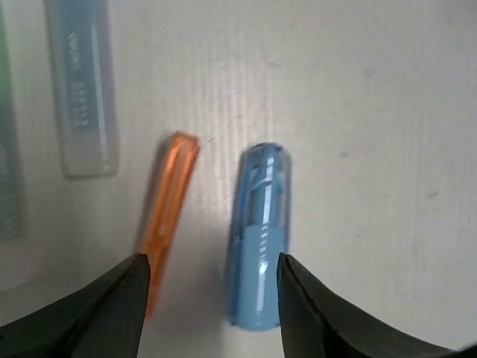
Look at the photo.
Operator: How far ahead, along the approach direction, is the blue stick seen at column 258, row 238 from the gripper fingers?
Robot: 30 millimeters
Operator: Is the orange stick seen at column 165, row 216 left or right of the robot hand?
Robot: left
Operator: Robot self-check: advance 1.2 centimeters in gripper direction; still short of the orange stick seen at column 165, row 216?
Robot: yep
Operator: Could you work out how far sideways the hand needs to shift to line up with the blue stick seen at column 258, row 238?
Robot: right 19 millimeters
